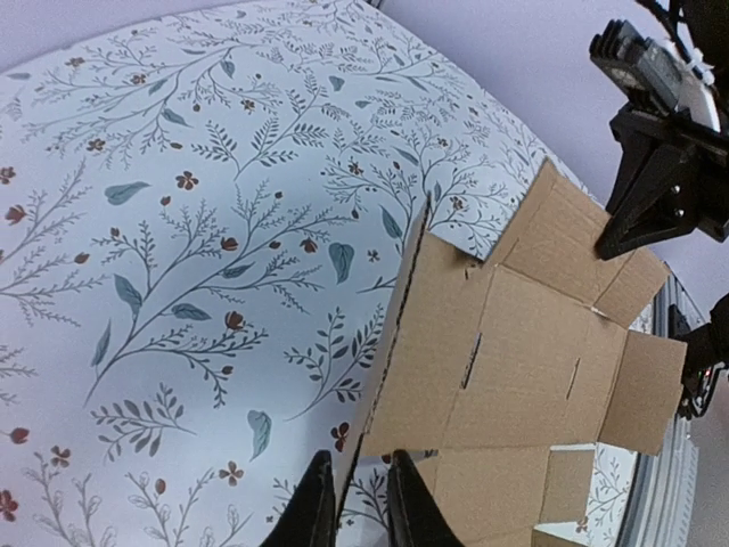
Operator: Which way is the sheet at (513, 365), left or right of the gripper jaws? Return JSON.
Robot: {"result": "right"}
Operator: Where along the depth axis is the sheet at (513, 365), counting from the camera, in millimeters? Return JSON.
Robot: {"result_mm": 196}
